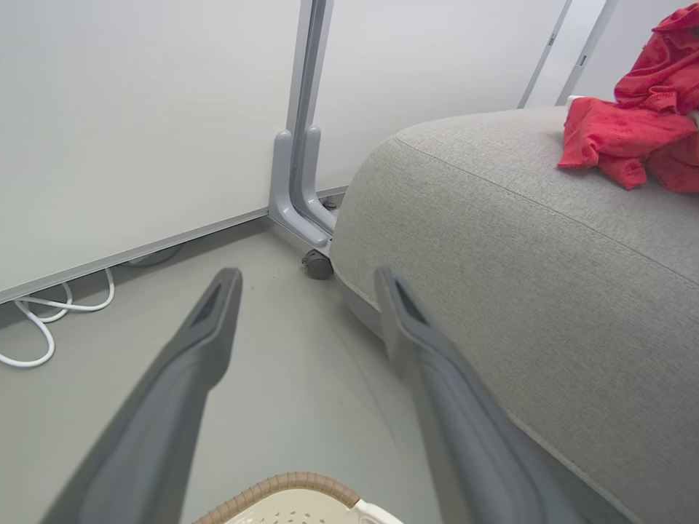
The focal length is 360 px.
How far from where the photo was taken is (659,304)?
29.9cm

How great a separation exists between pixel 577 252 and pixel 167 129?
1.743ft

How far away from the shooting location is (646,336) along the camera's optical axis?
30.4 centimetres

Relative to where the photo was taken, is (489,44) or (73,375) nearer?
(73,375)

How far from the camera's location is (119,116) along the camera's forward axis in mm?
434

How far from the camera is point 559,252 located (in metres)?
0.338

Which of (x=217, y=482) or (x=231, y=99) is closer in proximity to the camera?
(x=217, y=482)

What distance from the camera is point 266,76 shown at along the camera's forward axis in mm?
570

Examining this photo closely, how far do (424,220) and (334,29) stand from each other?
43.8cm

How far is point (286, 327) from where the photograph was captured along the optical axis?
604mm

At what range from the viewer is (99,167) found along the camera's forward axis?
44.9 cm

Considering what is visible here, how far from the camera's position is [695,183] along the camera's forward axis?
1.178 ft

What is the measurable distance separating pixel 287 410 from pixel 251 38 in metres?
0.552

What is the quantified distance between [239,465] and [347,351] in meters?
0.237

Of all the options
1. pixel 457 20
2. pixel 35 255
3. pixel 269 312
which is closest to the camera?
pixel 35 255

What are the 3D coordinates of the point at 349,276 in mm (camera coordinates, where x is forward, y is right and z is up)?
(534, 1, -22)

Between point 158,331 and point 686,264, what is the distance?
63.2 cm

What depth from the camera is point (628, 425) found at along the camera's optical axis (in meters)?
0.326

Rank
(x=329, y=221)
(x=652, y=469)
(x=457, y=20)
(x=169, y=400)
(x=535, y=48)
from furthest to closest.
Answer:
(x=535, y=48), (x=457, y=20), (x=329, y=221), (x=652, y=469), (x=169, y=400)

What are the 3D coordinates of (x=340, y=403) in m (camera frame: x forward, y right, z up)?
(0.517, -0.013, -0.204)

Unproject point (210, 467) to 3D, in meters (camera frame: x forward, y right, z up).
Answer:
(0.411, -0.164, -0.245)

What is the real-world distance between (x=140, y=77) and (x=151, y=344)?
14.91 inches

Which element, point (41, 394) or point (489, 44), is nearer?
point (41, 394)
